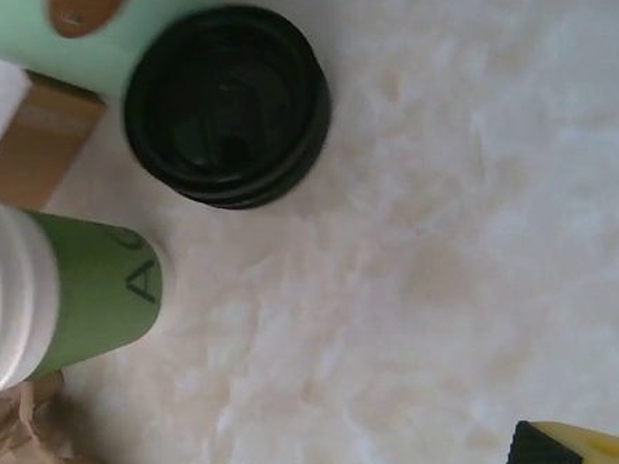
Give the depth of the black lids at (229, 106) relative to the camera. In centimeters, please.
25.9 centimeters

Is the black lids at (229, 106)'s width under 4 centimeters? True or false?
false

